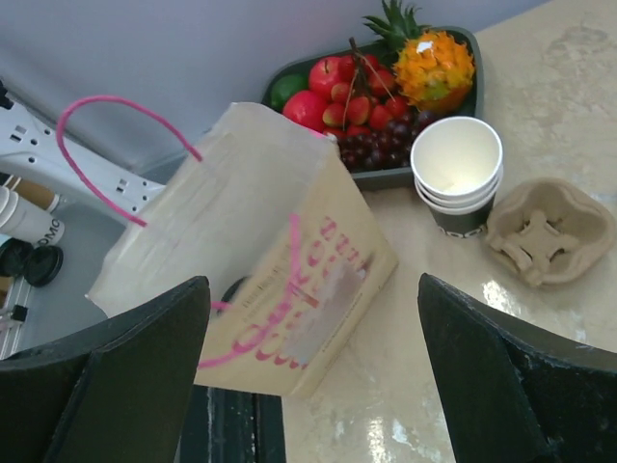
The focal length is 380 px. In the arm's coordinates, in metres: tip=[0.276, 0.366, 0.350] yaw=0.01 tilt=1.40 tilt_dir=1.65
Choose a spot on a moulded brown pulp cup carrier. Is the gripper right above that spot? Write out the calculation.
Moulded brown pulp cup carrier: pixel (549, 231)
Spot straight below the gripper: (429, 389)
Error right in the picture ≈ 0.159 m
Error up in the picture ≈ 0.154 m
Picture right, in the arm's axes = (cos(yaw), sin(yaw)) = (cos(0.01), sin(0.01)) = (1.000, 0.010)
Picture up, in the arm's axes = (-sin(yaw), cos(yaw)) = (-0.010, 1.000)
Move = error right × picture right + error up × picture up = 0.159 × (1.000, 0.010) + 0.154 × (-0.010, 1.000) = (0.157, 0.156) m
New position = tip + move = (0.276, 0.366) + (0.157, 0.156) = (0.433, 0.522) m
Distance to move = √(0.157² + 0.156²) = 0.221 m
Lined up (within 0.02 m)? 0.221 ≥ 0.02, so no
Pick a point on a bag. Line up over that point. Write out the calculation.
Bag: pixel (264, 204)
Spot straight below the gripper: (429, 389)
Error right in the picture ≈ -0.116 m
Error up in the picture ≈ 0.160 m
Picture right, in the arm's axes = (cos(yaw), sin(yaw)) = (cos(0.01), sin(0.01)) = (1.000, 0.010)
Picture up, in the arm's axes = (-sin(yaw), cos(yaw)) = (-0.010, 1.000)
Move = error right × picture right + error up × picture up = -0.116 × (1.000, 0.010) + 0.160 × (-0.010, 1.000) = (-0.118, 0.159) m
New position = tip + move = (0.276, 0.366) + (-0.118, 0.159) = (0.158, 0.525) m
Distance to move = √((-0.118)² + 0.159²) = 0.198 m
Lined up already (within 0.02 m)? 0.198 ≥ 0.02, so no
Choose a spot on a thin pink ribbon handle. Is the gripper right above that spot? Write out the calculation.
Thin pink ribbon handle: pixel (61, 135)
Spot straight below the gripper: (429, 389)
Error right in the picture ≈ -0.308 m
Error up in the picture ≈ 0.230 m
Picture right, in the arm's axes = (cos(yaw), sin(yaw)) = (cos(0.01), sin(0.01)) = (1.000, 0.010)
Picture up, in the arm's axes = (-sin(yaw), cos(yaw)) = (-0.010, 1.000)
Move = error right × picture right + error up × picture up = -0.308 × (1.000, 0.010) + 0.230 × (-0.010, 1.000) = (-0.310, 0.227) m
New position = tip + move = (0.276, 0.366) + (-0.310, 0.227) = (-0.034, 0.593) m
Distance to move = √((-0.310)² + 0.227²) = 0.384 m
Lined up (within 0.02 m)? 0.384 ≥ 0.02, so no
